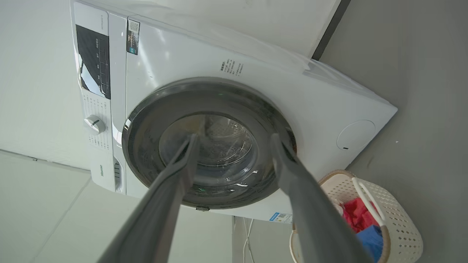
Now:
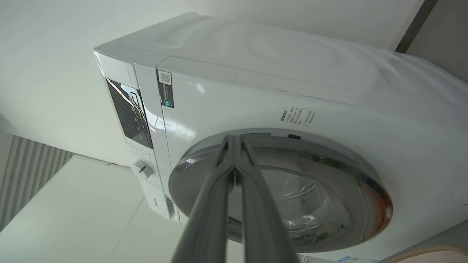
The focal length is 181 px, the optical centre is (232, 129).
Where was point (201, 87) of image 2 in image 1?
[163, 37]
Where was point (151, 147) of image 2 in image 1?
[108, 96]
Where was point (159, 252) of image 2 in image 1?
[95, 251]
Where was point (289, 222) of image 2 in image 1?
[227, 179]
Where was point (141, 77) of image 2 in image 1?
[112, 24]
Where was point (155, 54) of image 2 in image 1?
[125, 11]
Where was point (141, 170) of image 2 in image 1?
[93, 123]
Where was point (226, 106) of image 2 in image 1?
[180, 56]
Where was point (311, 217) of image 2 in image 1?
[245, 170]
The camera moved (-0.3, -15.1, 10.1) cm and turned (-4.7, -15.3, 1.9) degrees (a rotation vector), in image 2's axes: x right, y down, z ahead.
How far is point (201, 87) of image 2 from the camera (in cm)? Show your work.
In image 1: (163, 37)
Lens distortion: small
With the camera's turn undone = (163, 37) rotated by (4.7, 15.3, -1.9) degrees = (209, 26)
Disparity in y = 26 − 87 = -61 px
Pixels from centre = 26 − 129 = -103 px
Depth = (focal length × move down − pixels from centre × move ahead) / disparity = (181 × (-15.1) − (-103) × 10.1) / (-61) = (-2733.1 − (-1040.3)) / (-61) = -1692.8 / (-61) = 27.8 cm
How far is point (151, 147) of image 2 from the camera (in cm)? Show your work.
In image 1: (108, 96)
Lens distortion: small
With the camera's turn undone = (108, 96) rotated by (4.7, 15.3, -1.9) degrees = (167, 89)
Disparity in y = 89 − 147 = -58 px
Pixels from centre = 89 − 129 = -40 px
Depth = (focal length × move down − pixels from centre × move ahead) / disparity = (181 × (-15.1) − (-40) × 10.1) / (-58) = (-2733.1 − (-404)) / (-58) = -2329.1 / (-58) = 40.2 cm
